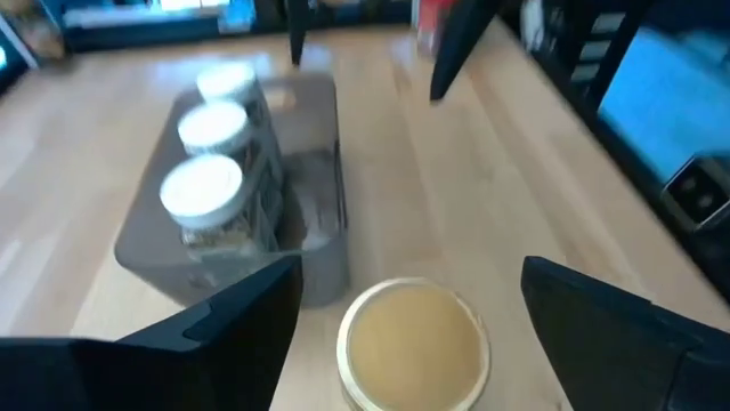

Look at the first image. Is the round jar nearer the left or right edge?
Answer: left
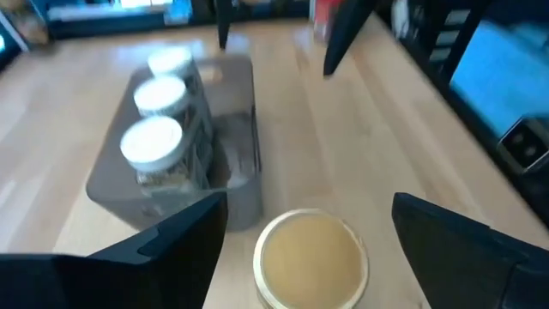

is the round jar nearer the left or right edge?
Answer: left
